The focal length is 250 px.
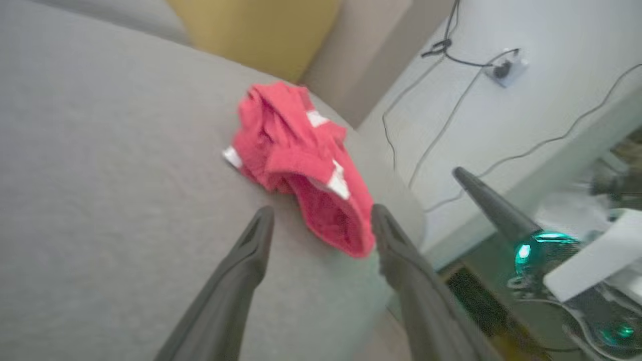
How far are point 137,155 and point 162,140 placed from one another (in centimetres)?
2.6

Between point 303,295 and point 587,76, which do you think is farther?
point 587,76

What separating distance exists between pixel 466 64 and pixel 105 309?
1041mm

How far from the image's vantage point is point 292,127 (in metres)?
0.208

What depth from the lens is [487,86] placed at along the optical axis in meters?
0.800

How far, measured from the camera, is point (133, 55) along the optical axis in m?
0.247

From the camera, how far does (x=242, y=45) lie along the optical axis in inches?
24.04

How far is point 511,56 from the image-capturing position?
76.0 centimetres

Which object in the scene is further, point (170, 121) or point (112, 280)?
point (170, 121)

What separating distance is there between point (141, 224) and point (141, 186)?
0.028 m

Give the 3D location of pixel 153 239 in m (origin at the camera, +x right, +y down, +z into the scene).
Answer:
(-0.100, 0.040, 0.146)

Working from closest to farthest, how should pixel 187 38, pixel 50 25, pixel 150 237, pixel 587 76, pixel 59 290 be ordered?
pixel 59 290
pixel 150 237
pixel 50 25
pixel 187 38
pixel 587 76

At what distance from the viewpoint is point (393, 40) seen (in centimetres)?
71.3

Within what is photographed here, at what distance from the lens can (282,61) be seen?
2.356 ft

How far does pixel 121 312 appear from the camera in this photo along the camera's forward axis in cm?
11.8

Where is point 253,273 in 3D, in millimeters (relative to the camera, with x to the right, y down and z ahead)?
(-19, 29, 72)

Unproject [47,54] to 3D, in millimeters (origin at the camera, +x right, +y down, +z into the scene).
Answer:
(-213, -94, 179)

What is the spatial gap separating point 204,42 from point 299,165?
0.554m

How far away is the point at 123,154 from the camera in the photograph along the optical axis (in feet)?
0.544

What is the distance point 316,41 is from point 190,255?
2.418ft

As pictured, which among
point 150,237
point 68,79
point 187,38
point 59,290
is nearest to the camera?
point 59,290

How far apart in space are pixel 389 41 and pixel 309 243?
2.261 ft

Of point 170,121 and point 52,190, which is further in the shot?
point 170,121
